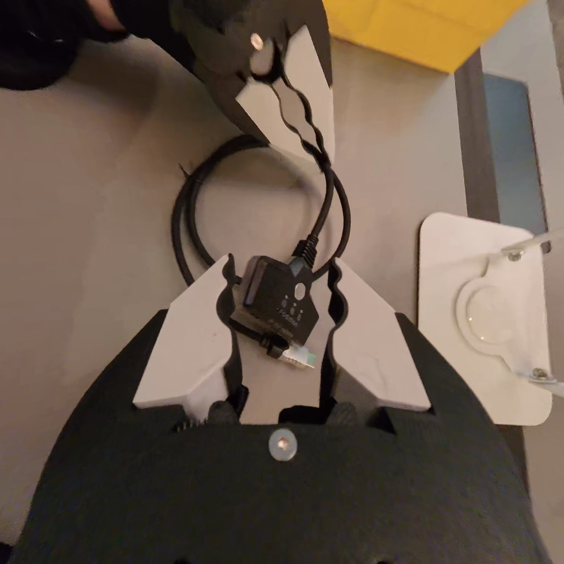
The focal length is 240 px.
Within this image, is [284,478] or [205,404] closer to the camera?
[284,478]

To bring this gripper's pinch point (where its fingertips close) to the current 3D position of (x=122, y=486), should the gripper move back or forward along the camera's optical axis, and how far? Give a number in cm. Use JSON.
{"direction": "back", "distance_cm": 10.9}

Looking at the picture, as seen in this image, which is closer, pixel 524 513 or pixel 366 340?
pixel 524 513

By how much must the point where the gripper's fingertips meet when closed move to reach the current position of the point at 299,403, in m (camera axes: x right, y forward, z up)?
(0.016, 0.073, -0.131)

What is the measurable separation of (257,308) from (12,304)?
212 mm

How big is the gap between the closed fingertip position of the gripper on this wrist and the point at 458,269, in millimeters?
234

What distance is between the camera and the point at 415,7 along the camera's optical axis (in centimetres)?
25.4

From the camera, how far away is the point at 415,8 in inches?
10.03

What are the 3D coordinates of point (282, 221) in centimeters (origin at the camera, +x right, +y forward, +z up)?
(0.1, 24.9, 6.3)

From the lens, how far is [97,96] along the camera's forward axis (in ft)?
0.772

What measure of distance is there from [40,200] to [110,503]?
10.95 inches

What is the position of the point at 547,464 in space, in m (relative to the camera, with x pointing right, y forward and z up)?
(0.289, 0.257, -0.198)

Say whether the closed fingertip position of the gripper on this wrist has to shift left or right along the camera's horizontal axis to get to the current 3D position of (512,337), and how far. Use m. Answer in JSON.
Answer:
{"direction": "right", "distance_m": 0.256}

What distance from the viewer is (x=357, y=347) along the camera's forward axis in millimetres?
77

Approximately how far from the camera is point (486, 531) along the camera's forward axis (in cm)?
3.9

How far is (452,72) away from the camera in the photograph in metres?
0.319

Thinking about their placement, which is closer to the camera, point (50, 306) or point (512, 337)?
point (50, 306)

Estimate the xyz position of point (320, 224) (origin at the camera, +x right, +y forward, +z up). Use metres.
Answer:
(0.036, 0.222, 0.054)

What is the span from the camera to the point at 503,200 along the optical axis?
11.87 inches

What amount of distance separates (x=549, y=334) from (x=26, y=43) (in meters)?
0.626

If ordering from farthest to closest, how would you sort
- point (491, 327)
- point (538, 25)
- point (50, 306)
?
point (538, 25), point (491, 327), point (50, 306)

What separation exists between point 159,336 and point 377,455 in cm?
7.0

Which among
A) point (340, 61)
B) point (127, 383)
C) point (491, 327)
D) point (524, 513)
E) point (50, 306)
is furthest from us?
point (340, 61)

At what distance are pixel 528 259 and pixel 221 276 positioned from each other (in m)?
0.374

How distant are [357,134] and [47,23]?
298mm

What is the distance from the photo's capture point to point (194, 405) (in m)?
0.063

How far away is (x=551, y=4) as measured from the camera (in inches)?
57.49
